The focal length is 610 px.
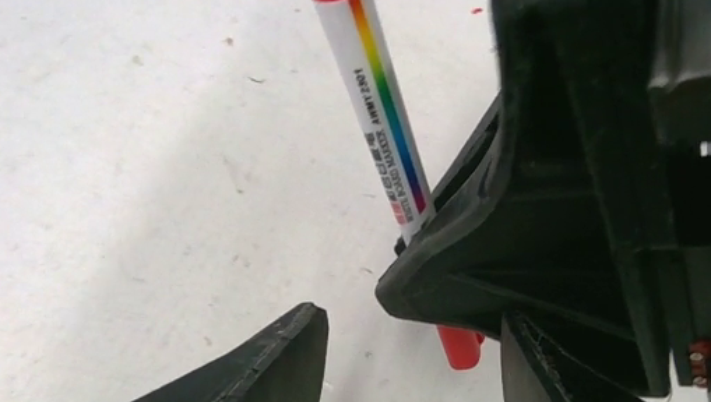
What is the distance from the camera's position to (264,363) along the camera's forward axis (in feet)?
0.333

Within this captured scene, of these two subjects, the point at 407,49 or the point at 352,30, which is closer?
the point at 352,30

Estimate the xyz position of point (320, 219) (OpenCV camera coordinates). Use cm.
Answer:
(-1.5, 0.9, 27.9)

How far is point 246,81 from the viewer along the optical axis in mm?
317

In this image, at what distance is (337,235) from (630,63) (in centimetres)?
21.4

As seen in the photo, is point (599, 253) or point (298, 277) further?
point (298, 277)

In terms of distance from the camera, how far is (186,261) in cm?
26.4

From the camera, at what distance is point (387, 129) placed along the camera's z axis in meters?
0.129

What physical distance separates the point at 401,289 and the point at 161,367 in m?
0.127

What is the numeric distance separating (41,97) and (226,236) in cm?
11.2

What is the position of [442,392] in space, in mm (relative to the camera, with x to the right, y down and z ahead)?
(36, 79, 242)

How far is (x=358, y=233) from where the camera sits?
10.92 inches

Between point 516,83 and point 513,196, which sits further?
point 513,196

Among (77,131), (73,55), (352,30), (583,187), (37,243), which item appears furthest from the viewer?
(73,55)

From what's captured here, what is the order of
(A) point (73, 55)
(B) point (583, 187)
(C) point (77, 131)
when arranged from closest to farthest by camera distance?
(B) point (583, 187)
(C) point (77, 131)
(A) point (73, 55)

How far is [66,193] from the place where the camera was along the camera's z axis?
277mm

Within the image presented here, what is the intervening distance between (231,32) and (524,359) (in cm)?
27.5

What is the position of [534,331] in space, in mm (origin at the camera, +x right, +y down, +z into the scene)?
(35, 26, 114)

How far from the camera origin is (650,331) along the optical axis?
0.346ft

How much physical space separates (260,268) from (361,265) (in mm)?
43

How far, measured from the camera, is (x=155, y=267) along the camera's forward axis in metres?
0.262

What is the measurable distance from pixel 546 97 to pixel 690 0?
23mm

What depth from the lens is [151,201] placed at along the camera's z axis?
278 millimetres
